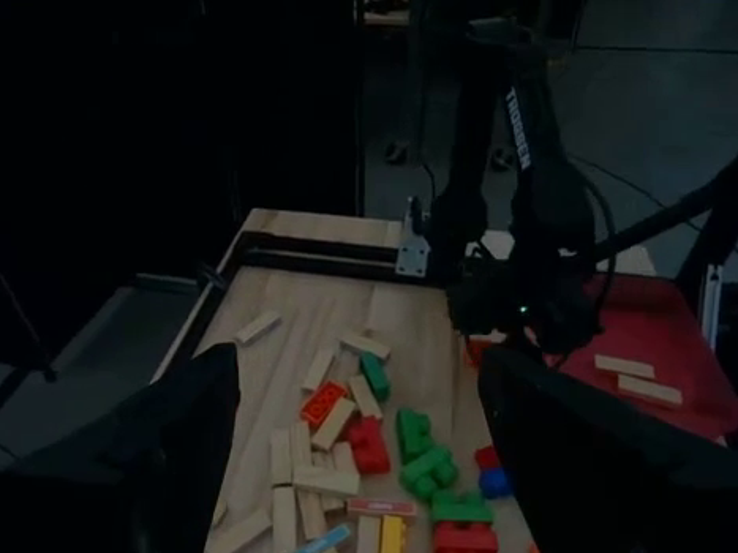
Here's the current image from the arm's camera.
Compute the depth of pixel (90, 417) in camera coordinates. Answer in a sentence.

Pixel (90, 417) sits 1.63 metres from the camera.

I'd like to know which is nearer the camera: pixel (515, 466) or pixel (553, 226). Answer in a sentence.

Out of pixel (515, 466) and pixel (553, 226), closest to the camera is pixel (515, 466).

Tell me how far into the scene pixel (688, 86) sits, measured from the camera. Answer in a sentence.

In camera coordinates, pixel (688, 86) has a depth of 4.04 metres.

Is the camera more than 2.1 metres away from pixel (617, 86)?

yes

